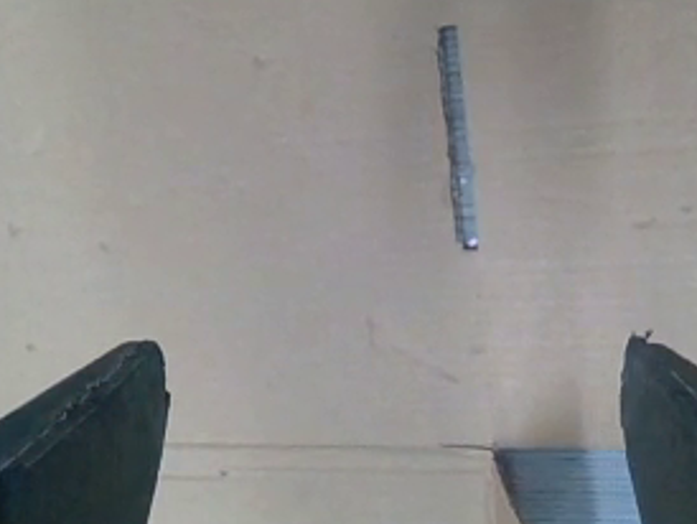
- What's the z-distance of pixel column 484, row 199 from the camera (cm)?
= 26.5
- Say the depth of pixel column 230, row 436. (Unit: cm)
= 31.2
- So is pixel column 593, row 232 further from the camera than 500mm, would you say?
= No
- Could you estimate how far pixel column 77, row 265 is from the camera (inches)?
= 12.1
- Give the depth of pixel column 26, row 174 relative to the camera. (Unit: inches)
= 11.9
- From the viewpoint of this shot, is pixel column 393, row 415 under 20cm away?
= No
